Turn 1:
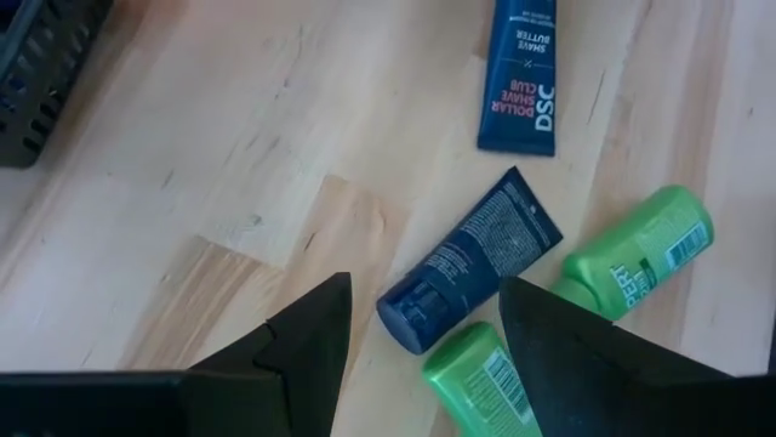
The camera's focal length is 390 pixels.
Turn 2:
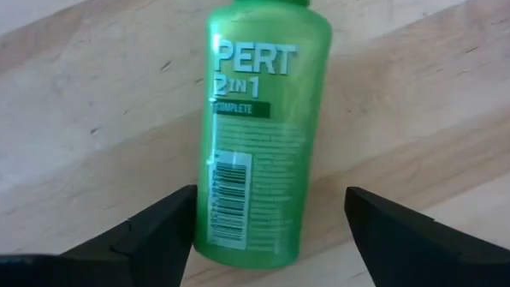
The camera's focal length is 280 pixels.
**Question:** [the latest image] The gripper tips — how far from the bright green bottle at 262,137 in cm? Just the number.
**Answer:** 3.9

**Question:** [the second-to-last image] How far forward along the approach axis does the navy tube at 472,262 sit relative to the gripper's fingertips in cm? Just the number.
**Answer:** 5.2

